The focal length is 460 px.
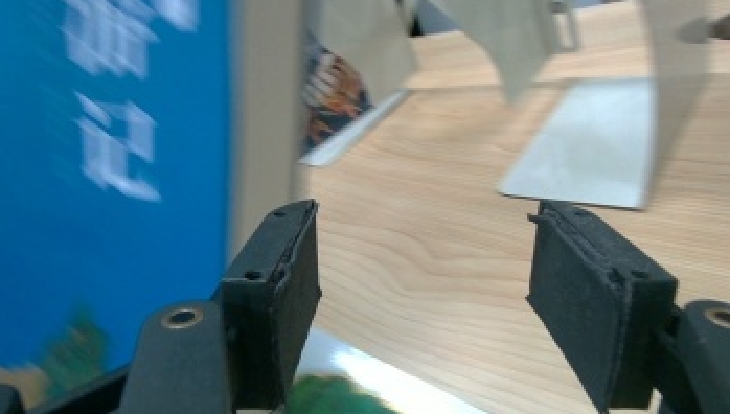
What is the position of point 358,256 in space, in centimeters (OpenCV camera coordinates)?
(-0.4, 3.1, 29.0)

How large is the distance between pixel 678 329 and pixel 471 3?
0.843 feet

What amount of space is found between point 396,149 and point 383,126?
0.181 ft

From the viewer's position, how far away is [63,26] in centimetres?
13.5

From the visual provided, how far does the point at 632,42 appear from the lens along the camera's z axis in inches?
13.63

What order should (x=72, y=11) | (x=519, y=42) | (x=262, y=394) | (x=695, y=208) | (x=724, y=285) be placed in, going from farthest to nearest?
1. (x=519, y=42)
2. (x=695, y=208)
3. (x=724, y=285)
4. (x=72, y=11)
5. (x=262, y=394)

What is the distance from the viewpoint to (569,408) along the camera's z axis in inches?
6.36

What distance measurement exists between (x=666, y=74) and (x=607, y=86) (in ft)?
0.36

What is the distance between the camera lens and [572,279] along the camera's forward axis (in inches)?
3.24

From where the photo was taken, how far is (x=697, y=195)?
0.679ft

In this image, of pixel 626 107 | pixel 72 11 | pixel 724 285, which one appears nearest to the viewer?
pixel 72 11

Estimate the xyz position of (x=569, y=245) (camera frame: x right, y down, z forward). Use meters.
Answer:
(0.038, 0.007, 0.082)

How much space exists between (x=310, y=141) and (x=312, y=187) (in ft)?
0.26

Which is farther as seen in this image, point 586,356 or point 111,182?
point 111,182

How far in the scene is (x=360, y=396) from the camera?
0.662 feet

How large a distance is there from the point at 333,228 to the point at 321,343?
10.2 cm

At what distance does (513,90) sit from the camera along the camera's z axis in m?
0.31

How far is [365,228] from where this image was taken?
311mm

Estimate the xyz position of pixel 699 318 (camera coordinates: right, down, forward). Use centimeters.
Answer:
(4.8, 1.6, 6.2)

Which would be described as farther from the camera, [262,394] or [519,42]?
[519,42]

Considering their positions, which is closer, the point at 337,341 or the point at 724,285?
the point at 724,285

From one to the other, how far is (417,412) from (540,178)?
0.15 m

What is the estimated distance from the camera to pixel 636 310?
2.65 inches
